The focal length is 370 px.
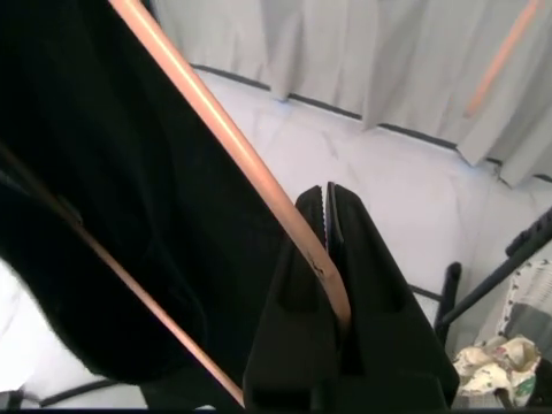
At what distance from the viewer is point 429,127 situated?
4.496 feet

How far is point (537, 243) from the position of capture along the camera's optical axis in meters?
0.601

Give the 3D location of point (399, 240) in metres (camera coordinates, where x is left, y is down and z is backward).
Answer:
(-0.400, 0.111, -1.197)

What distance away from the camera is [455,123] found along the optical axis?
131.2cm

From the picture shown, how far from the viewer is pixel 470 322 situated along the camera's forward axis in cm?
103.8

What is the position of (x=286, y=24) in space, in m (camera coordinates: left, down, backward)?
(-0.039, -0.650, -1.334)

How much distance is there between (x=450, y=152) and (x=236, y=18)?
0.947 m

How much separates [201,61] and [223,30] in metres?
0.207

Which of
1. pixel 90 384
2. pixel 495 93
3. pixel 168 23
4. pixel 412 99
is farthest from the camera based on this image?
pixel 168 23

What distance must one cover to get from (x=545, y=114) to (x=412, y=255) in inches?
22.41

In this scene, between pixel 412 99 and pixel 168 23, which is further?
pixel 168 23

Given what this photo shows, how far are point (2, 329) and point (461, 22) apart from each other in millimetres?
1582

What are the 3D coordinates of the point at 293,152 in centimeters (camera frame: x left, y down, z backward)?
(-6.7, -20.5, -141.1)

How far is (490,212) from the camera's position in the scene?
1238 millimetres

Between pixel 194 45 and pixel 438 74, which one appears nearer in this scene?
pixel 438 74

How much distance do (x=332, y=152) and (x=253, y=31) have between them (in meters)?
0.542

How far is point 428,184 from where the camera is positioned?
4.291 feet

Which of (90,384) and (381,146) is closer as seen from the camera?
(90,384)

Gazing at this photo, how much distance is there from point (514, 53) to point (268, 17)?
798mm

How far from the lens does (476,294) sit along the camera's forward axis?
2.630ft

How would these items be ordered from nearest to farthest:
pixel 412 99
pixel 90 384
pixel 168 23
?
pixel 90 384 < pixel 412 99 < pixel 168 23

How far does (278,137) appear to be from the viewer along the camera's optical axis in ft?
4.767

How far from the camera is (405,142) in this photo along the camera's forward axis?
4.624ft
